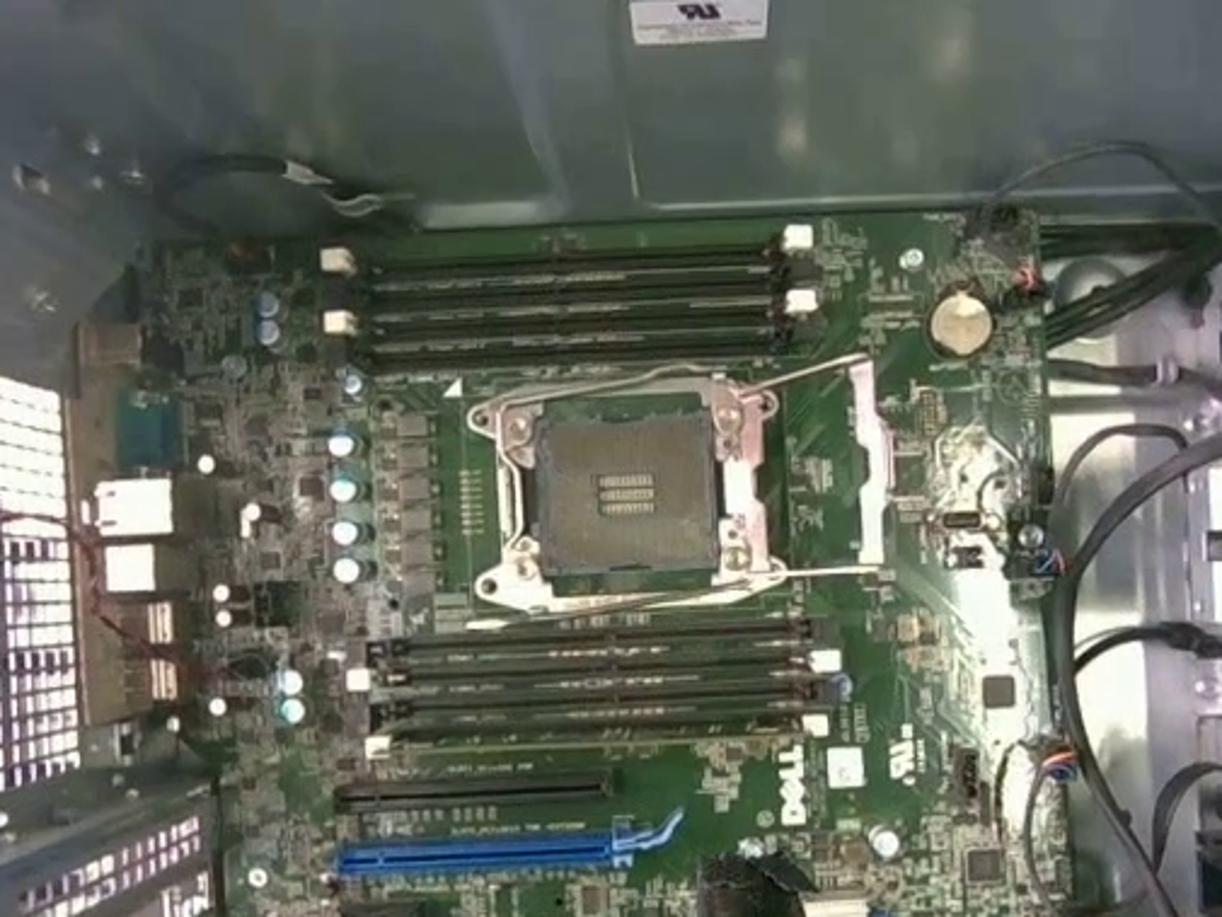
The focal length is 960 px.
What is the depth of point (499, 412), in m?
0.31
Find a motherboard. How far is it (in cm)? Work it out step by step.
Position in the image: (625, 557)
Opposite edges: (197, 660), (1041, 593)
Apparent size = √((1041 - 197)² + (660 - 593)²) = 847 px
True size ≈ 28.1 cm
Depth = focal length × true size / apparent size = 960 × 28.1 / 847 = 31.8 cm
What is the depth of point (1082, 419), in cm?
33.5
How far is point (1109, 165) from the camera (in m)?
0.29
